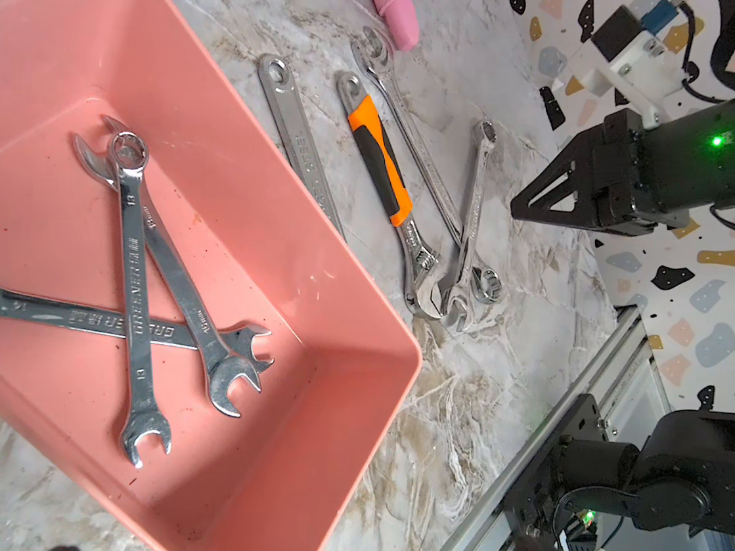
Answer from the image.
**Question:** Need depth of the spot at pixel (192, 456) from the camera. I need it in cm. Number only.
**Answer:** 23.0

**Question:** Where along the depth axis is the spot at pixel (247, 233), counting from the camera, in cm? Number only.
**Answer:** 25.4

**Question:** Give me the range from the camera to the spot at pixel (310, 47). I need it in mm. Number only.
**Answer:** 360

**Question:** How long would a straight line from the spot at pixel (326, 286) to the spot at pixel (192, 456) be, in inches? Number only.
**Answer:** 4.6

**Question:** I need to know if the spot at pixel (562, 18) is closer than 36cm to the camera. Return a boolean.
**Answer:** false

